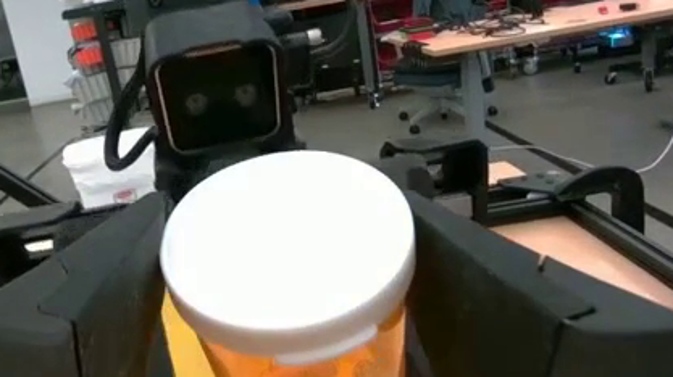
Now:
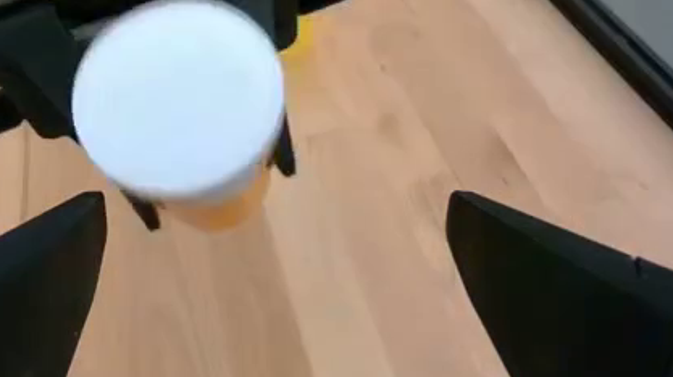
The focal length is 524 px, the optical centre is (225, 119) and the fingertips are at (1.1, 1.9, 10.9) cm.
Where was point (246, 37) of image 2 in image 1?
[365, 173]
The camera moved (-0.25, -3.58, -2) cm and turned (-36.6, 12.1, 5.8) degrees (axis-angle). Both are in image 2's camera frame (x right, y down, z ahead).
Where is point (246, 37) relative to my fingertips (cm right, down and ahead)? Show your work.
Same point in image 1: (365, 173)
Lens distortion: small
Corrected for the turn = (365, 173) rotated by (36.6, -12.1, -5.8) degrees = (247, -200)
Disparity in y = -200 − 37 = -237 px
Pixels from centre = -200 − 119 = -319 px
Depth = (focal length × move down − pixels from centre × move ahead) ÷ disparity = (524 × (-3.58) − (-319) × (-2)) ÷ (-237) = (-1875.92 − 638) ÷ (-237) = -2513.92 ÷ (-237) = 10.6 cm
Right of the camera = (x − centre x) × depth ÷ focal length = (246 − 225) × 10.6 ÷ 524 = 0.4 cm
Down from the camera = (y − centre y) × depth ÷ focal length = (37 − 119) × 10.6 ÷ 524 = -1.7 cm
Offset = (right, down, depth) − fingertips = (0.4, -1.7, 10.6) − (1.1, 1.9, 10.9) = (-0.7, -3.6, -0.3) cm
Between the fingers? no
